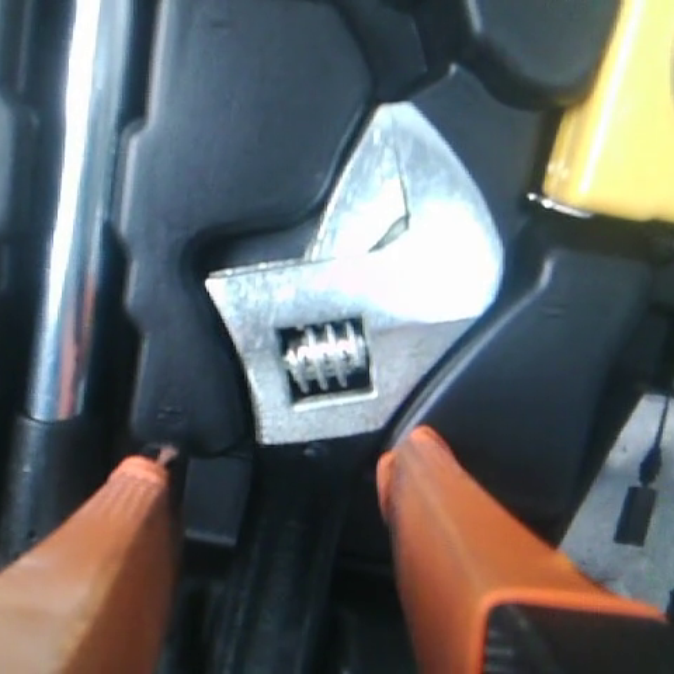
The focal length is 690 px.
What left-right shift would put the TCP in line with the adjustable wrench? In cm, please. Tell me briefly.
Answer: For the adjustable wrench: 1.1 centimeters to the right.
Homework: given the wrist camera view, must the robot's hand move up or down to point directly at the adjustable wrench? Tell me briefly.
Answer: Up in the wrist-cam view.
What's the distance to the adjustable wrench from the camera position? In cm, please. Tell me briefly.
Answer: 10.5 centimeters, roughly.
